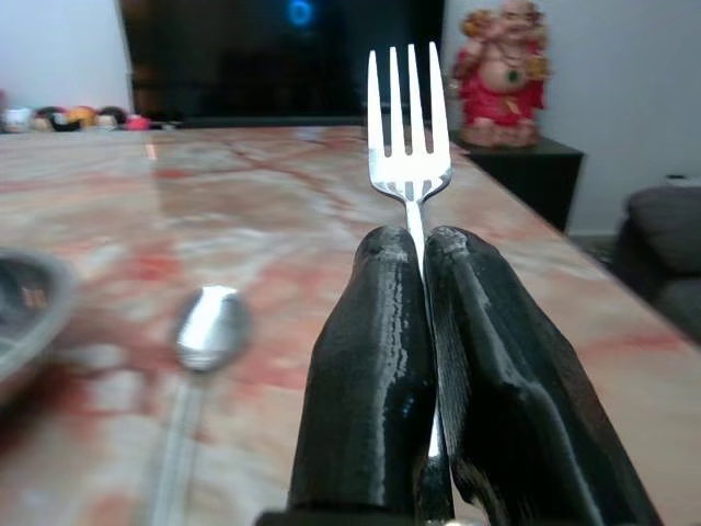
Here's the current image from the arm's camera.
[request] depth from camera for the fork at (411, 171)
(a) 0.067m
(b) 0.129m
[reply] b
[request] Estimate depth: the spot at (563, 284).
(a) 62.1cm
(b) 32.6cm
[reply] b
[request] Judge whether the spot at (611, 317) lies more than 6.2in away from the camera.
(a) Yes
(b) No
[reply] a
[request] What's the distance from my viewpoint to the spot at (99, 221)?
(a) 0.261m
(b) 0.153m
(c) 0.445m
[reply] c
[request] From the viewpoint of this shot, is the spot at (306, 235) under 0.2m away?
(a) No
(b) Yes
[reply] a
